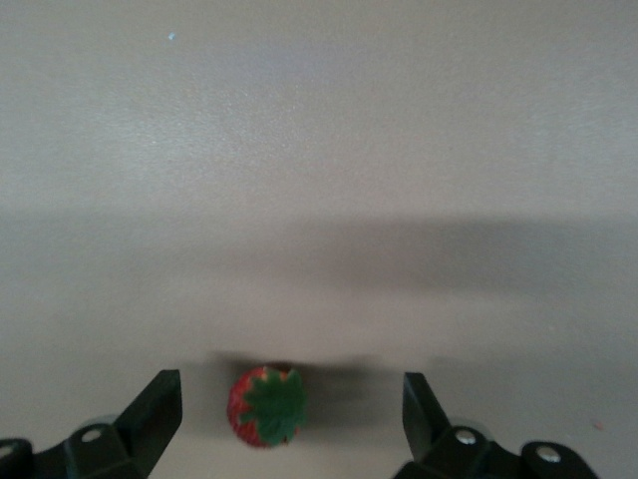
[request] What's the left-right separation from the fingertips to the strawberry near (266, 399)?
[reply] 11 mm left
